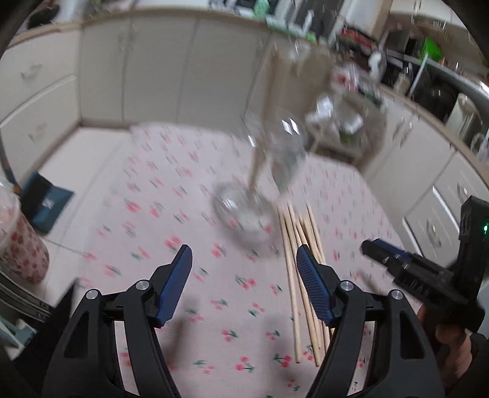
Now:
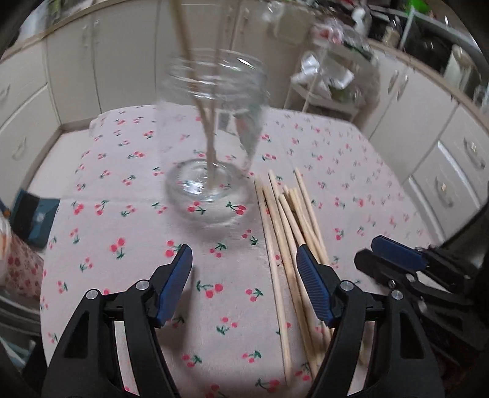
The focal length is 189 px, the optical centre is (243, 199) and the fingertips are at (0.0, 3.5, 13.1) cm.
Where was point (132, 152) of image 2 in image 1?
[180, 167]
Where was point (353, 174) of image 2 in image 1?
[352, 212]
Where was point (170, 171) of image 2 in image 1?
[215, 191]
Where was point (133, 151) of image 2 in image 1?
[181, 167]
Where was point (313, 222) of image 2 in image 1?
[318, 244]
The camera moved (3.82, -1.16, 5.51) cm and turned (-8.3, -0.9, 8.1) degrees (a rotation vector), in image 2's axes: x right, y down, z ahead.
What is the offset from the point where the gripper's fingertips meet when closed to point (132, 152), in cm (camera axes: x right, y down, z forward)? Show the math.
In image 1: (180, 167)
Lens distortion: too large to triangulate
Estimated depth: about 18.7 cm
Right of the camera: about -12.9 cm
Down from the camera: about -5.5 cm
Offset = (right, down, depth) - fingertips = (-12.9, -5.5, 18.7) - (0.0, 3.5, 13.1) = (-12.9, -9.0, 5.6) cm
Is that point where the fingertips would close? no
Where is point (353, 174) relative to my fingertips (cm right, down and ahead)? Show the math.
In image 1: (352, 212)
Lens distortion: too large to triangulate
Estimated depth: about 24.4 cm
Right of the camera: about 16.4 cm
Down from the camera: about -3.7 cm
Offset = (right, down, depth) - fingertips = (16.4, -3.7, 24.4) - (0.0, 3.5, 13.1) = (16.4, -7.2, 11.3) cm
Is that point where the fingertips would close? no
